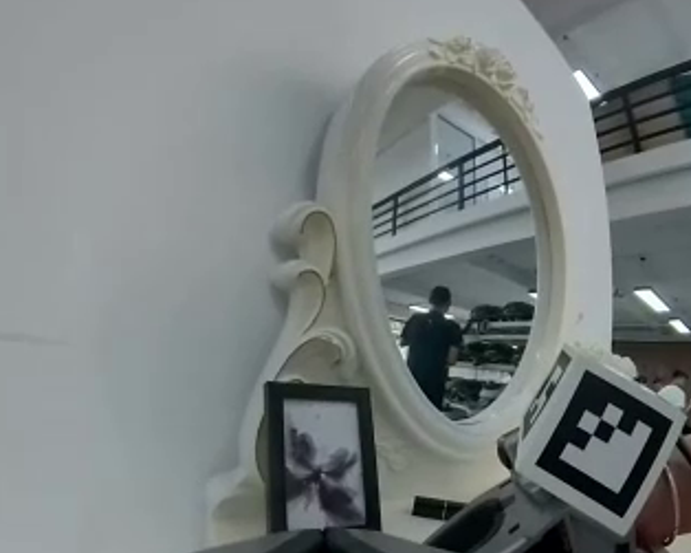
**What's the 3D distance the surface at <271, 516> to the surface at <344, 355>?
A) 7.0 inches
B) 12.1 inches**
A

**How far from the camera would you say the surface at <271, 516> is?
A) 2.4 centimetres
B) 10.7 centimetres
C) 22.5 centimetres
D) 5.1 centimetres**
C

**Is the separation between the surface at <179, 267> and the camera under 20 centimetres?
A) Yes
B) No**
B

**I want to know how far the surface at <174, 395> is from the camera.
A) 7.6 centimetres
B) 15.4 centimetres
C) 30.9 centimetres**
C

